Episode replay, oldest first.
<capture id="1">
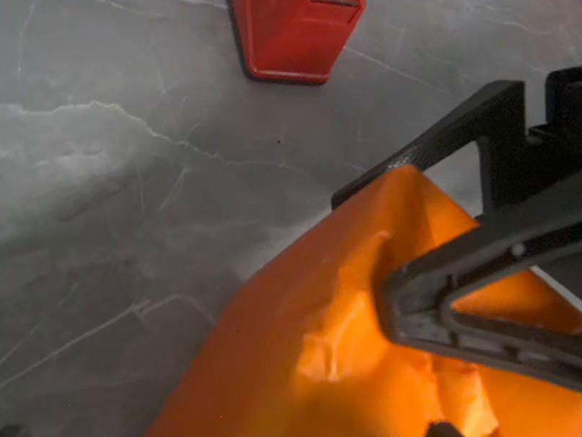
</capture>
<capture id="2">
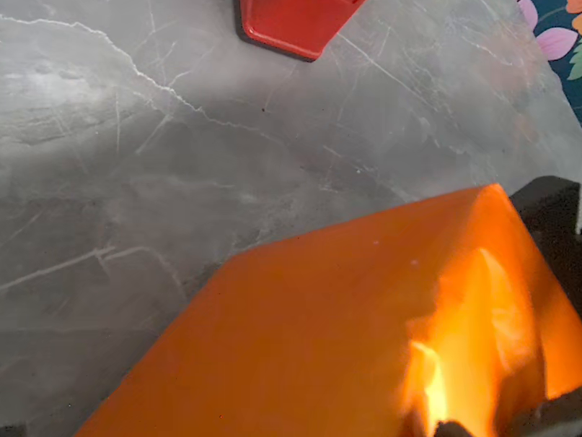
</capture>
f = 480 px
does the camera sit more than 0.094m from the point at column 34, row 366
Yes.
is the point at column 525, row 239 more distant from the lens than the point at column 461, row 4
No.
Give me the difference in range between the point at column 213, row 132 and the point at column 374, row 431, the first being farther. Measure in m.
0.158
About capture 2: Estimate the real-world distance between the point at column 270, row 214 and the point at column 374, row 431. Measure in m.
0.175
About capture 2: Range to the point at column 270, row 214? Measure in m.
0.268
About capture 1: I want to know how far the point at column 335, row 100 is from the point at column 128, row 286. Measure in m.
0.186
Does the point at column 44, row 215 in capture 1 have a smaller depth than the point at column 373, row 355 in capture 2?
No.
